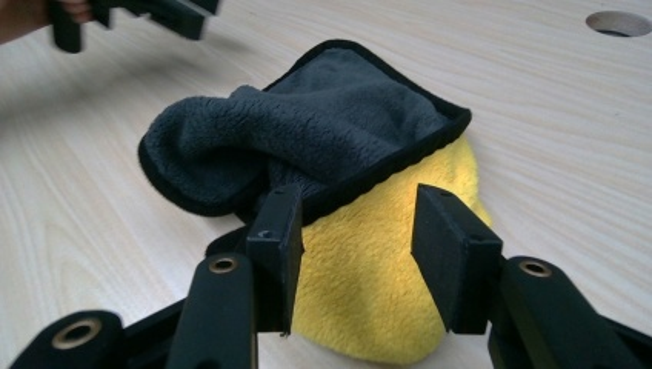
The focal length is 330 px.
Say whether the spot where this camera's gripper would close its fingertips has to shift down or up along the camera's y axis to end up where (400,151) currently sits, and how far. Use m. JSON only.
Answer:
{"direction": "up", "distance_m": 0.024}

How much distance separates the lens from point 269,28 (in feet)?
1.197

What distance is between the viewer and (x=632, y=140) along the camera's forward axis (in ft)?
0.698

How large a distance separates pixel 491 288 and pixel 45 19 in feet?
1.257

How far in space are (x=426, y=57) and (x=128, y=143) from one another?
0.263 metres

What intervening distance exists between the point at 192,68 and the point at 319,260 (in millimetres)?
276

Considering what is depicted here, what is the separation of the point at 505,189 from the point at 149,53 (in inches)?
14.57

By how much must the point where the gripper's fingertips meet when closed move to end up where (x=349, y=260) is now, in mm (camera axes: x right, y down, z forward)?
(1, 23, 25)

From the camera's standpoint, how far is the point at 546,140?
0.724 ft

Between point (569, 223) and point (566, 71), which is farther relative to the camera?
point (566, 71)

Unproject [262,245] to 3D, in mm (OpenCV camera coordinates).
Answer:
(-13, 13, 70)

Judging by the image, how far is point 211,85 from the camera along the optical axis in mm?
307

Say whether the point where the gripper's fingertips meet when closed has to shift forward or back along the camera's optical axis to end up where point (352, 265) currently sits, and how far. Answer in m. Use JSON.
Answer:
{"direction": "forward", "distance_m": 0.025}

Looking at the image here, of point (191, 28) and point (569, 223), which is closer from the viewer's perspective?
point (569, 223)

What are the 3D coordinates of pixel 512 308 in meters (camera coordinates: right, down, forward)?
(0.034, 0.022, 0.060)

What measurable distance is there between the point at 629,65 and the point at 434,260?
0.975 ft

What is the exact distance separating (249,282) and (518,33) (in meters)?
0.349

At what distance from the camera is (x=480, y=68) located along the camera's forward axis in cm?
27.8

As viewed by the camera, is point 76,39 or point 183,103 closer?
point 183,103

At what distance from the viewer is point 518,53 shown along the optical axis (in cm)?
28.5

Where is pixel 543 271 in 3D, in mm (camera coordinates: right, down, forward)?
(43, 17, 65)

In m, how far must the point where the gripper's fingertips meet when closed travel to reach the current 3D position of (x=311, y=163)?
0.060

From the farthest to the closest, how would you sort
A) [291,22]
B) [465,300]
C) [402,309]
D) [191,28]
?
1. [291,22]
2. [191,28]
3. [402,309]
4. [465,300]

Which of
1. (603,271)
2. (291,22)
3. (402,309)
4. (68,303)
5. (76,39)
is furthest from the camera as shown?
(291,22)

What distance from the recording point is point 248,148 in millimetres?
181

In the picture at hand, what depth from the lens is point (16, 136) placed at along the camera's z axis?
29.3cm

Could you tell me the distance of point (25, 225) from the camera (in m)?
0.225
